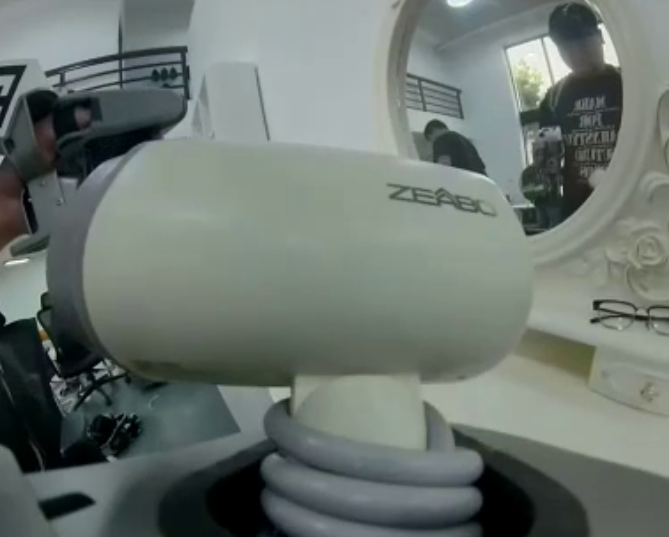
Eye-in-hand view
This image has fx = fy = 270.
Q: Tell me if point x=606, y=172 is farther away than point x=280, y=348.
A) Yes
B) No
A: A) Yes
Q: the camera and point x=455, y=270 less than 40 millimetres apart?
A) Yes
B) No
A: B) No
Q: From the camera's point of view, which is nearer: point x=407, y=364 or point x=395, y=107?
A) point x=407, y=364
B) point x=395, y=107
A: A) point x=407, y=364
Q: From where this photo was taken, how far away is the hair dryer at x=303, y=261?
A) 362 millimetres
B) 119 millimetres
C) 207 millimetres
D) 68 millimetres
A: D) 68 millimetres
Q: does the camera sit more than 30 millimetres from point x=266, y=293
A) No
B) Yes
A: B) Yes
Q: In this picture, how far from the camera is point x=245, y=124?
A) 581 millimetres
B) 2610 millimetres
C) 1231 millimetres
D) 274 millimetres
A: C) 1231 millimetres
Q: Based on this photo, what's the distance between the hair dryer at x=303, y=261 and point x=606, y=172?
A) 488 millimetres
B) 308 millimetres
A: A) 488 millimetres
